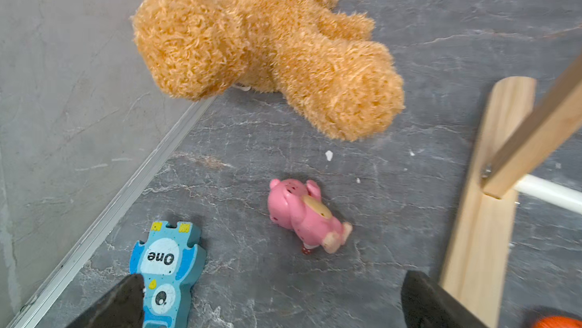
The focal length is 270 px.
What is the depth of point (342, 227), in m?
0.196
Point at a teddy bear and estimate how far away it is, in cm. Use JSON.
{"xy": [243, 26], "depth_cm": 19.7}
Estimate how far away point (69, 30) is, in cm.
22.8
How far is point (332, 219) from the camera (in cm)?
19.4
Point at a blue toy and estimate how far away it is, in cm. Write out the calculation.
Location: (169, 259)
Edges: (129, 267), (195, 281)
Apparent size = √((195 − 129)² + (281 − 267)²) = 67 px
True size ≈ 5.3 cm
Depth = focal length × true size ÷ apparent size = 270 × 5.3 ÷ 67 = 21.4 cm
